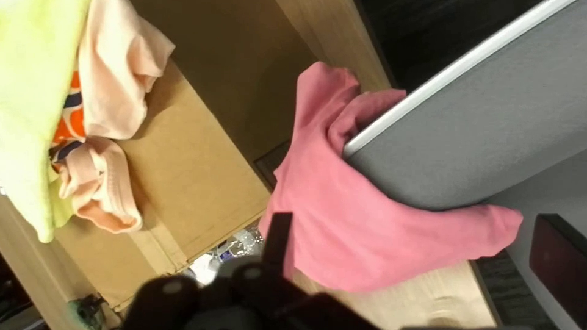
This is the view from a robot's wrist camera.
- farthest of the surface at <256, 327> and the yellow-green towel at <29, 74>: the yellow-green towel at <29, 74>
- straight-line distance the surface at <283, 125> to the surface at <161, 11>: 16.6 cm
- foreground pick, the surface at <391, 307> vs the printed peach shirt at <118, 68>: the printed peach shirt at <118, 68>
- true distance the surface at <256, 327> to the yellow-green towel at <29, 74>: 41.4 cm
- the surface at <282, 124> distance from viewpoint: 50.1 cm
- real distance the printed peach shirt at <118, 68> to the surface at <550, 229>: 37.0 cm
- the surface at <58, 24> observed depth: 41.4 cm
